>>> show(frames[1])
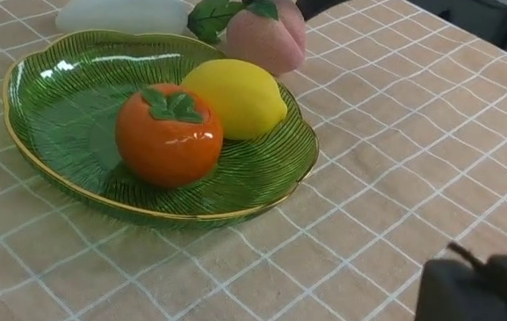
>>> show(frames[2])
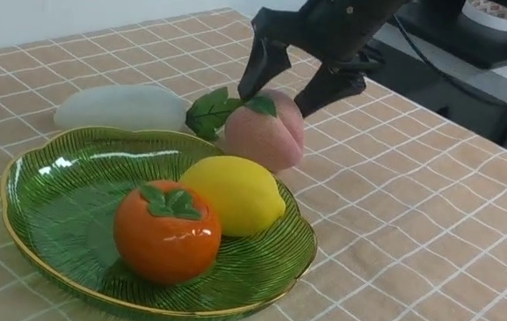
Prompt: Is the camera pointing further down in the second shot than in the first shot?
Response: No

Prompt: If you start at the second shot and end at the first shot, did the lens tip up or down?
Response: Down

